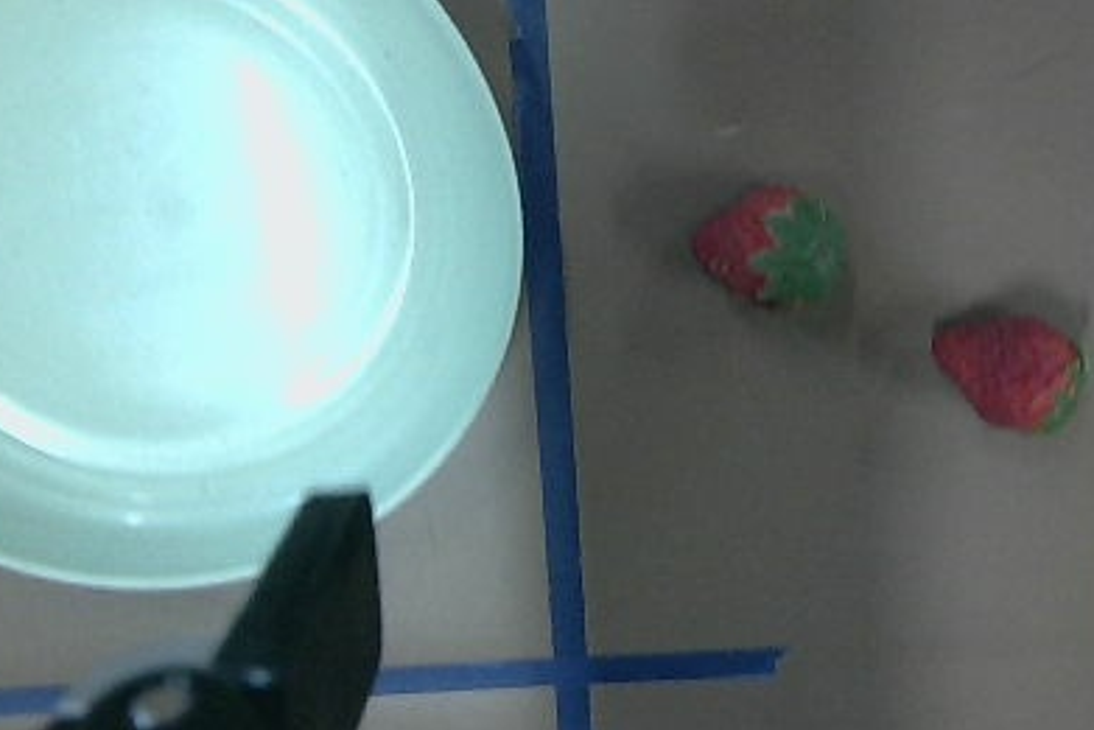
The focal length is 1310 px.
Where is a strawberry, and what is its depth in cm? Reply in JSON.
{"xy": [776, 247], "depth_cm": 31.7}
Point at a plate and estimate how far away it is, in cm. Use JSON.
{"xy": [130, 241], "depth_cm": 33.8}
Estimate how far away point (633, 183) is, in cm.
34.3
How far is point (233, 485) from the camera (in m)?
0.354
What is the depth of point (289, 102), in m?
0.328
